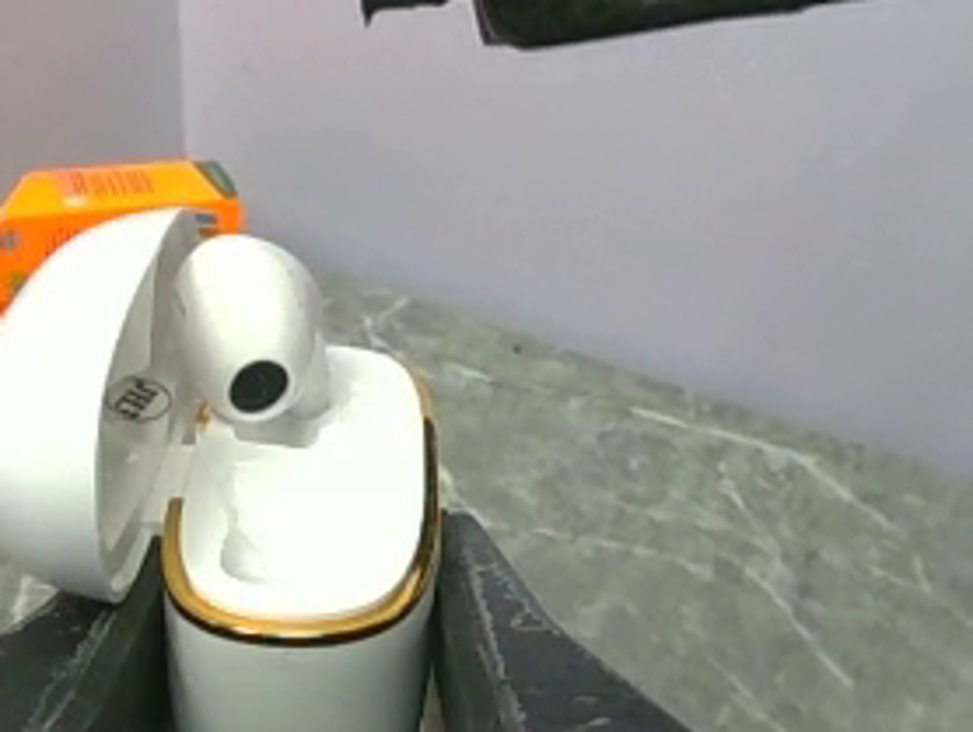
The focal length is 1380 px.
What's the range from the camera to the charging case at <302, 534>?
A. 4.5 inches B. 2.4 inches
A. 4.5 inches
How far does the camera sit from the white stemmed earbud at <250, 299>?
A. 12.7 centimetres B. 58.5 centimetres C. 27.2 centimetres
A. 12.7 centimetres
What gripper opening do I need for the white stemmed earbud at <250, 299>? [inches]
0.5 inches.
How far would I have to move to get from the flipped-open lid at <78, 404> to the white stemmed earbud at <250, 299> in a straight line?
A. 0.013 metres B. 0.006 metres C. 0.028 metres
C. 0.028 metres
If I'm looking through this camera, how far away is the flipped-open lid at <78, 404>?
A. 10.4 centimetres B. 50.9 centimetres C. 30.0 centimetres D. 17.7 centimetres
A. 10.4 centimetres
